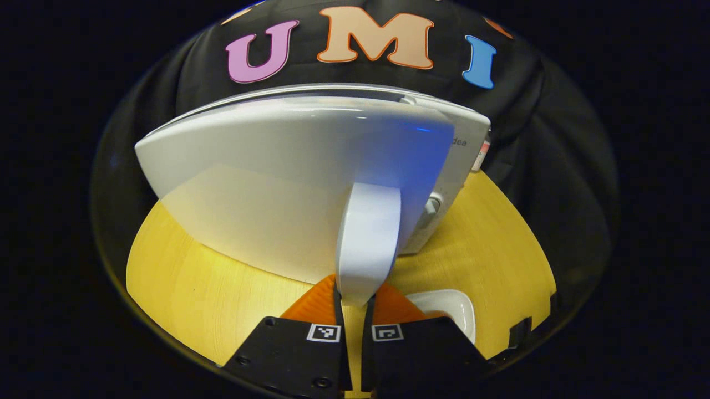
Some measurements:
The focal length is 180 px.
Question: Tell me which of pixel (349, 113) and the microwave door at (289, 166) is more distant from the lens.
Answer: microwave door at (289, 166)

Question: what depth is the round knob at (432, 206) at
Report lengths in centimetres. Leave out the unit.
Answer: 15.8

Question: I'd like to know the distance between the door handle at (369, 244) and the round knob at (432, 206). Report lengths in centimetres. Leave out the unit.
Answer: 10.7

Question: How far off is pixel (422, 111) from whoever took this picture (centimetres)? Leave out the unit.
Answer: 7.0

Question: Which one is more in the foreground, pixel (246, 284) or pixel (391, 185)?
Answer: pixel (391, 185)

Question: Is pixel (486, 155) nearer to the point the photo was taken from than pixel (388, 174)?
Answer: no

